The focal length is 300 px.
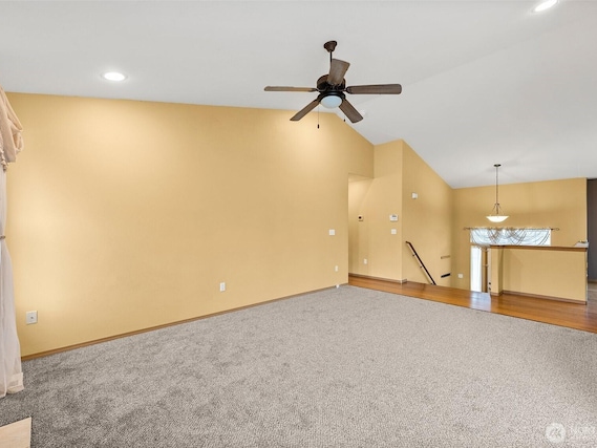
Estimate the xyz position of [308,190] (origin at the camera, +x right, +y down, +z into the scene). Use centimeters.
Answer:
(19, -59, 521)

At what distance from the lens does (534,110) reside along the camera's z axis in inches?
177

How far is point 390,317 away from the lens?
396 cm

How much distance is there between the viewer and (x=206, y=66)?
294 cm

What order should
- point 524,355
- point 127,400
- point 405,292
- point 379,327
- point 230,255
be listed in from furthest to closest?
point 405,292, point 230,255, point 379,327, point 524,355, point 127,400

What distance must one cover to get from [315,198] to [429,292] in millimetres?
2647

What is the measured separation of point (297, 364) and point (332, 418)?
2.57 feet

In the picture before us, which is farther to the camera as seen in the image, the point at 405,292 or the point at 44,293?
the point at 405,292

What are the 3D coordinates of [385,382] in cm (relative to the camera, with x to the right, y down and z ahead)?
(71, 128, 238)

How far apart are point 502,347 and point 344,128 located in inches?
175

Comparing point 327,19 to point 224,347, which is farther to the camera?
point 224,347

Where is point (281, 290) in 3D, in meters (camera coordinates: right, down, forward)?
(-0.27, 1.08, 4.85)

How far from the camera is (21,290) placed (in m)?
2.95

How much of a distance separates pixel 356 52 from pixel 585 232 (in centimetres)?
726

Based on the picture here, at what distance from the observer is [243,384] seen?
7.87 ft

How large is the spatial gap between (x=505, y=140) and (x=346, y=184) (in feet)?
9.96

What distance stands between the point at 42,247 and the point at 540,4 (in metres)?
5.11

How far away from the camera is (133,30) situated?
222 cm

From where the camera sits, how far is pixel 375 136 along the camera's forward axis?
6.20 metres

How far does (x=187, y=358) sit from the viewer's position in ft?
9.45

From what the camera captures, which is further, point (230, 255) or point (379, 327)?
point (230, 255)

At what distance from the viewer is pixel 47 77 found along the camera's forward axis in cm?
271

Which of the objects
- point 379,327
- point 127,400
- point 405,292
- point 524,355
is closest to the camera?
point 127,400
